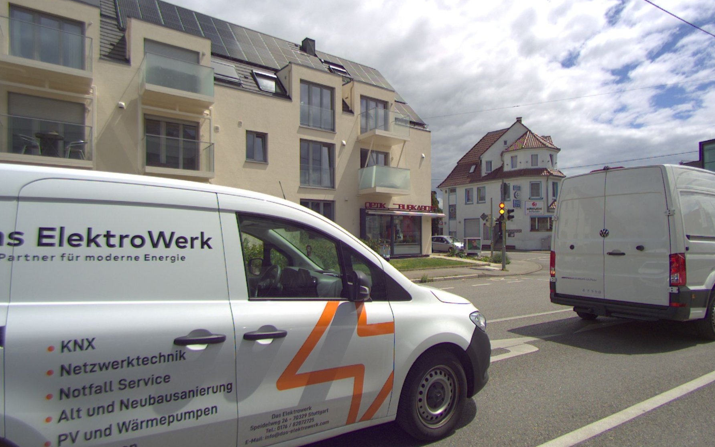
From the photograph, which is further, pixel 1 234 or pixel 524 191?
pixel 524 191

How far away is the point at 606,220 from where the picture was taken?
20.2 ft

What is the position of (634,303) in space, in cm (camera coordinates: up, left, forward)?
(-112, -403, 575)

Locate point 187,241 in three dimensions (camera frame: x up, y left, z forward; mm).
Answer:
(-91, 915, 2119)

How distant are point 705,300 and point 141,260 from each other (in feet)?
24.9

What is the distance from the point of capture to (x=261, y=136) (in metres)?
18.0

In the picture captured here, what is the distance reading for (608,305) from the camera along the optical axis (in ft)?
19.7

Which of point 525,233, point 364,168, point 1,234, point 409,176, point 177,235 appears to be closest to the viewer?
point 1,234

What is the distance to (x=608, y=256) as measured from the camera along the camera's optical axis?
6106mm

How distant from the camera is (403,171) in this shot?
68.7 feet

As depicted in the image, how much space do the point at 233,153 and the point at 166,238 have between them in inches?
619

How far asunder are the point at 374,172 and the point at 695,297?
1502 centimetres

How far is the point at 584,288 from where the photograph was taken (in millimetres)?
6367

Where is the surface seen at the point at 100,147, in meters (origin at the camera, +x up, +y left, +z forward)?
(2.60, 9.11, 14.01)

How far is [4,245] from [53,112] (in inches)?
591

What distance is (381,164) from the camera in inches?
784

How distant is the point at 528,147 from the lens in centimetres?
4133

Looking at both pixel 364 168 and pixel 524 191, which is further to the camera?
pixel 524 191

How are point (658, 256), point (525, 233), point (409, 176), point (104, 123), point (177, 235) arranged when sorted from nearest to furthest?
point (177, 235) → point (658, 256) → point (104, 123) → point (409, 176) → point (525, 233)

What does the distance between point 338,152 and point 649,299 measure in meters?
16.0

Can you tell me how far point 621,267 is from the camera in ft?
19.5

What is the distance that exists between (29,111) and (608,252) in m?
16.7
